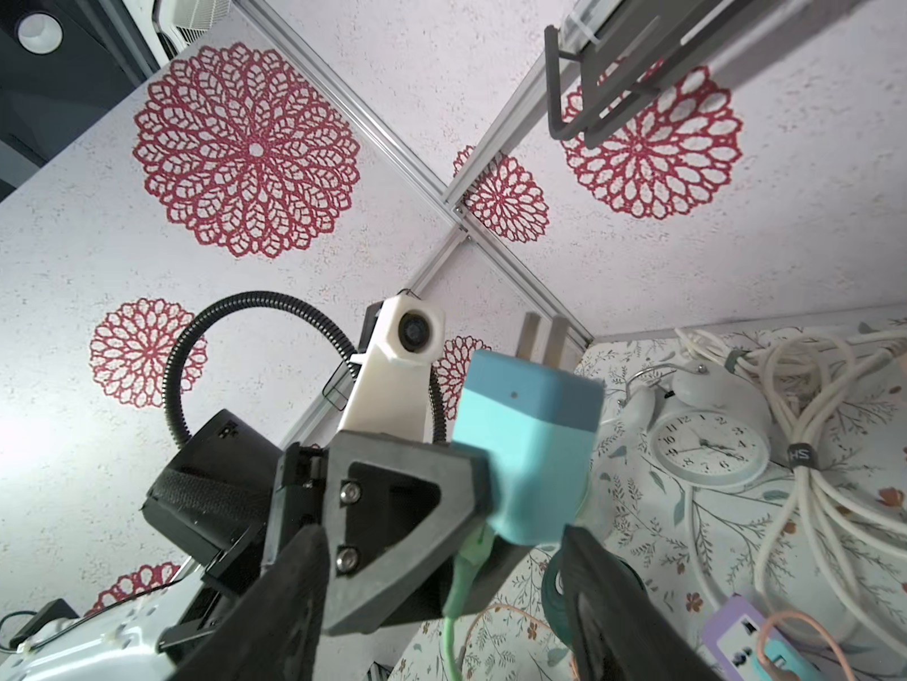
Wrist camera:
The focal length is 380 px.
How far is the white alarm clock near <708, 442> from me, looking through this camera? 38.5cm
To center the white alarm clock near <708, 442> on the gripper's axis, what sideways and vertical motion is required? Right by 26.6cm; down by 17.6cm
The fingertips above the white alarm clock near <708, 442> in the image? No
